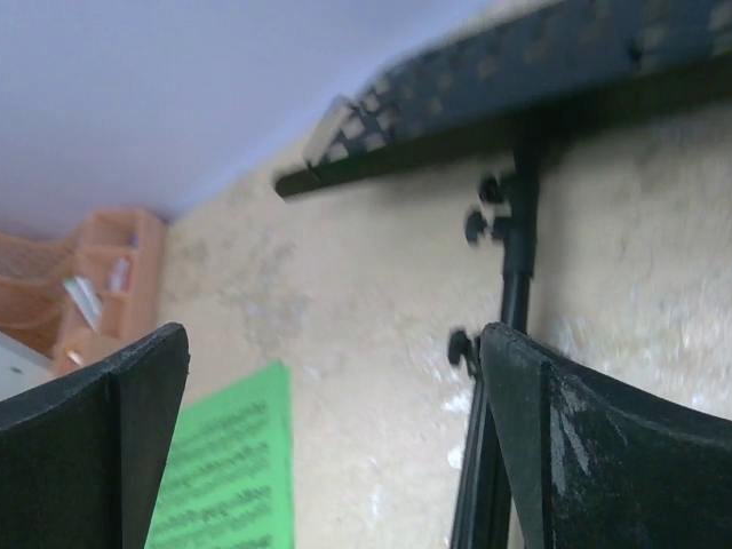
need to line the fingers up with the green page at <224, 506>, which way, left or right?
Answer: Left
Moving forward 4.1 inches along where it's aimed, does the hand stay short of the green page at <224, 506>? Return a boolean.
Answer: False
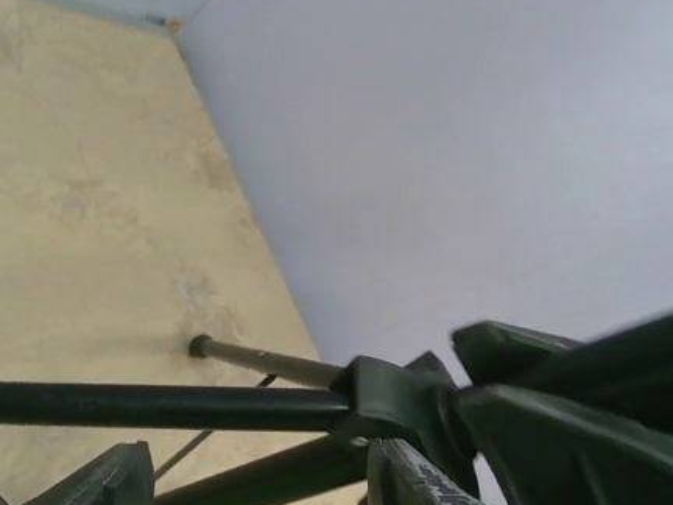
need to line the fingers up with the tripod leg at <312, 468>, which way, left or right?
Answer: Right
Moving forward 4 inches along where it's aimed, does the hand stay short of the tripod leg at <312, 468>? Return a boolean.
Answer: False
